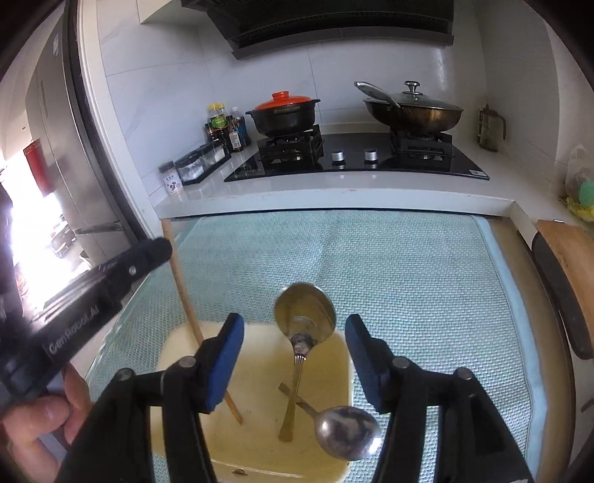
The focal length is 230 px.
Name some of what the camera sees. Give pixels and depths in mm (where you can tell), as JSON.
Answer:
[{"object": "green woven mat", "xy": [390, 268], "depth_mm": 357}, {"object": "cream square container", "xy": [256, 457]}, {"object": "chopsticks", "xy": [182, 290], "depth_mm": 186}]

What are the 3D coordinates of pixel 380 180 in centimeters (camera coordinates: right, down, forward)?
(19.7, -17.3, 46.8)

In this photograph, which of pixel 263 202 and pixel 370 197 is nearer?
pixel 370 197

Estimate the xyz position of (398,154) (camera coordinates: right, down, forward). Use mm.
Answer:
(307, -299, 569)

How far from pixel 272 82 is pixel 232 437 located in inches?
45.15

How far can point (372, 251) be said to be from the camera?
1.287ft

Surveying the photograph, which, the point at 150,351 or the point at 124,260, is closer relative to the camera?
the point at 124,260

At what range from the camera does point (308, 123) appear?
2.137ft

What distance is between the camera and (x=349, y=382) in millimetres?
130

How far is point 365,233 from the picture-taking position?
426 millimetres

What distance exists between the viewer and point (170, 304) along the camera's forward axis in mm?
391

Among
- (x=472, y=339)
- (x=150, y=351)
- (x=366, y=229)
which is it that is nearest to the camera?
(x=472, y=339)

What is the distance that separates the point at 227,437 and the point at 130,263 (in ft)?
0.76

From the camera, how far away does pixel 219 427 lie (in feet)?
0.69

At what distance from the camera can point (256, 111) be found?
0.62 meters

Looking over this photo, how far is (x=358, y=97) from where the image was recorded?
75.8 cm

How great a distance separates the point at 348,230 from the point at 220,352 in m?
0.40

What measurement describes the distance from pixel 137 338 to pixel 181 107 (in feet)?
2.79
